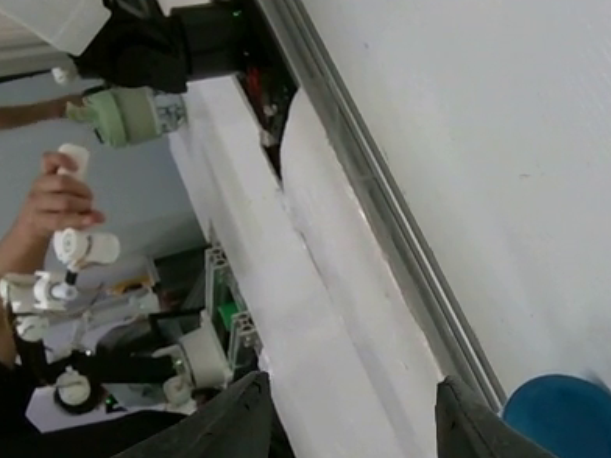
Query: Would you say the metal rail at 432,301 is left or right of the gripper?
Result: right
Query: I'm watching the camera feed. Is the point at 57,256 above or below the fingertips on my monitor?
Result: above
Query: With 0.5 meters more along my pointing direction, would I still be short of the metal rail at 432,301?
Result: nope
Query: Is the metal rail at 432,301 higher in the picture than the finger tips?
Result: yep
